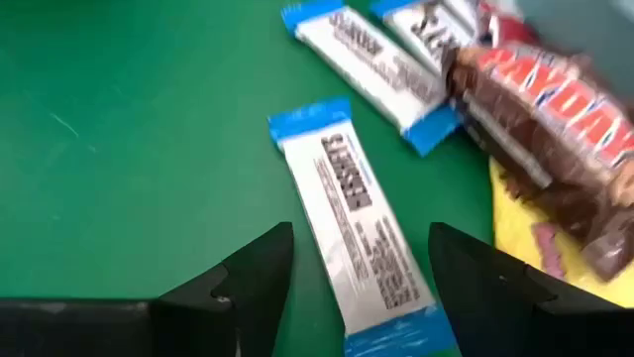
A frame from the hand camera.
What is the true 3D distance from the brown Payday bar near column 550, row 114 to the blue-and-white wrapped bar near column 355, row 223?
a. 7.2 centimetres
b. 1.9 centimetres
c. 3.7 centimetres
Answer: a.
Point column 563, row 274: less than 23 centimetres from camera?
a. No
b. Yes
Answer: b.
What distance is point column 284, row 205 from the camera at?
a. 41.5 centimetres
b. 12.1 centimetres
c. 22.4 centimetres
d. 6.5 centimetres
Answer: b.
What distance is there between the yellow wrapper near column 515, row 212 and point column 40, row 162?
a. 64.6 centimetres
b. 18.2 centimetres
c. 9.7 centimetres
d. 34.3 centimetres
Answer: b.
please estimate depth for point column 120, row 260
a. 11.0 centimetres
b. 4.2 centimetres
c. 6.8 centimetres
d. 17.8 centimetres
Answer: a.
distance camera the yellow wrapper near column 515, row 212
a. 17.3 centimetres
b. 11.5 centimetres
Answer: b.
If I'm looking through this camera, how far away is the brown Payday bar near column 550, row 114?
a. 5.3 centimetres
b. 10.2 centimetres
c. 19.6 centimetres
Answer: b.
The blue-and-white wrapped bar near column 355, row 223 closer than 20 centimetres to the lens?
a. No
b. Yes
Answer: b.
